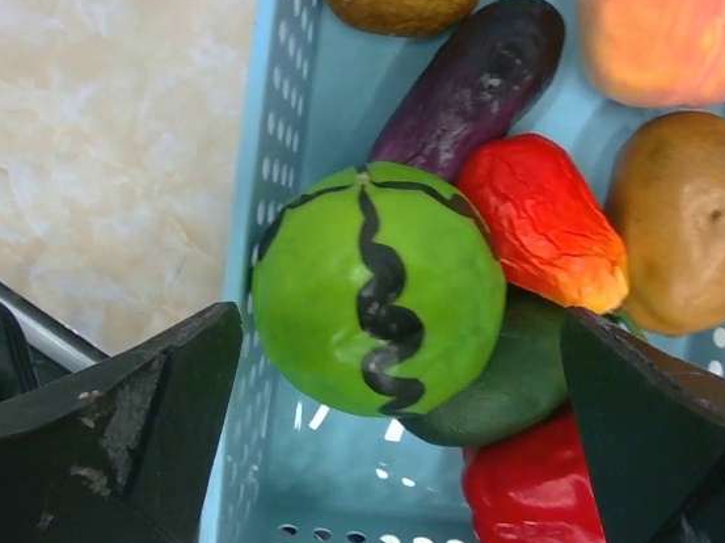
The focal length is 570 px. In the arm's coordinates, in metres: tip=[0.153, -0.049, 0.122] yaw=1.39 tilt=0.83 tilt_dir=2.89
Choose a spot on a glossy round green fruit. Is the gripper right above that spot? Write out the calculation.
Glossy round green fruit: at (378, 287)
Spot straight below the gripper: (394, 318)
Offset right in the picture ≈ -0.005 m
Offset up in the picture ≈ 0.008 m
Picture right, in the arm's axes = (cos(yaw), sin(yaw)) = (cos(1.39), sin(1.39)) = (0.180, 0.984)
Picture up, in the arm's axes = (-sin(yaw), cos(yaw)) = (-0.984, 0.180)
Move = offset right × picture right + offset up × picture up = -0.005 × (0.180, 0.984) + 0.008 × (-0.984, 0.180) = (-0.009, -0.003) m
Goal = tip + move = (0.153, -0.049) + (-0.009, -0.003) = (0.144, -0.052) m
Distance to move = √((-0.009)² + (-0.003)²) = 0.009 m
Lined up (within 0.02 m)? 0.009 < 0.02, so yes
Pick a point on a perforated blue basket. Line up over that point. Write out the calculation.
Perforated blue basket: at (282, 88)
Spot straight below the gripper: (394, 318)
Offset right in the picture ≈ -0.035 m
Offset up in the picture ≈ 0.071 m
Picture right, in the arm's axes = (cos(yaw), sin(yaw)) = (cos(1.39), sin(1.39)) = (0.180, 0.984)
Picture up, in the arm's axes = (-sin(yaw), cos(yaw)) = (-0.984, 0.180)
Move = offset right × picture right + offset up × picture up = -0.035 × (0.180, 0.984) + 0.071 × (-0.984, 0.180) = (-0.076, -0.022) m
Goal = tip + move = (0.153, -0.049) + (-0.076, -0.022) = (0.077, -0.071) m
Distance to move = √((-0.076)² + (-0.022)²) = 0.079 m
Lined up already (within 0.02 m)? 0.079 ≥ 0.02, so no
